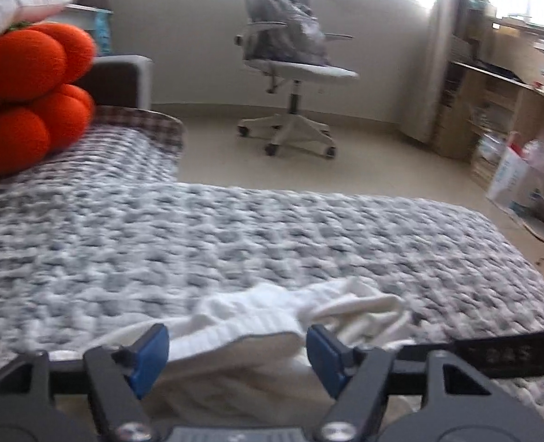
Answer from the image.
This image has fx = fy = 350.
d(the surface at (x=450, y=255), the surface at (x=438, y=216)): 94 mm
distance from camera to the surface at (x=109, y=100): 703 mm
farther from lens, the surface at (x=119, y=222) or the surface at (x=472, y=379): the surface at (x=119, y=222)
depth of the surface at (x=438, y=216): 446 mm
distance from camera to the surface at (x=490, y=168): 1850 mm
